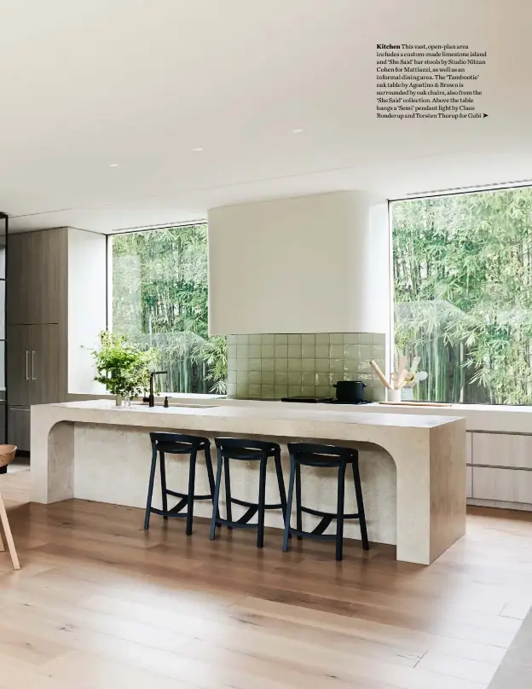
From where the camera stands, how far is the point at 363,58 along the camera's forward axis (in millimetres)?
3324

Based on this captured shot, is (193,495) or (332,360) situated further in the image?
(332,360)

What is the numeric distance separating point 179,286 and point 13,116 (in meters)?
3.90

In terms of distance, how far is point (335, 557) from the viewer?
4.04m

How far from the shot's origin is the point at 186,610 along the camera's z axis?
318cm

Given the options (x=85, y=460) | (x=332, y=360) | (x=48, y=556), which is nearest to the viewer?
(x=48, y=556)

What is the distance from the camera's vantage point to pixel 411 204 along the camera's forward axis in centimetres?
648

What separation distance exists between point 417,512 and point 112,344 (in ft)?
12.7

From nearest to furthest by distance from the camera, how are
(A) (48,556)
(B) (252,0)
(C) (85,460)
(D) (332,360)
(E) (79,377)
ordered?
(B) (252,0) < (A) (48,556) < (C) (85,460) < (D) (332,360) < (E) (79,377)

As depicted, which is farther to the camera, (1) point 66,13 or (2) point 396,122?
(2) point 396,122

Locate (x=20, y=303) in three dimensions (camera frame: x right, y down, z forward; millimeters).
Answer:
(-3004, -495, 8359)

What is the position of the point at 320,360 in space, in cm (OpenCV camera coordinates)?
(54, 16, 684)

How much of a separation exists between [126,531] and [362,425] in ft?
5.92

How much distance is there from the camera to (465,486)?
4965mm

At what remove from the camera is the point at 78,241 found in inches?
319

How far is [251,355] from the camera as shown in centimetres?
722

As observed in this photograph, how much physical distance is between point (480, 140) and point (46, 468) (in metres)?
4.13

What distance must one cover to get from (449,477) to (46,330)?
17.9 ft

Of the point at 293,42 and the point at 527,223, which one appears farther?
the point at 527,223

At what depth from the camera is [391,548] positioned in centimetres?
426

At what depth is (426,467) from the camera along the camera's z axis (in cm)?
390

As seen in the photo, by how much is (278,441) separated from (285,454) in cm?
11

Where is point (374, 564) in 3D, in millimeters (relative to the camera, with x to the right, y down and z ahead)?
(620, 1258, 3906)
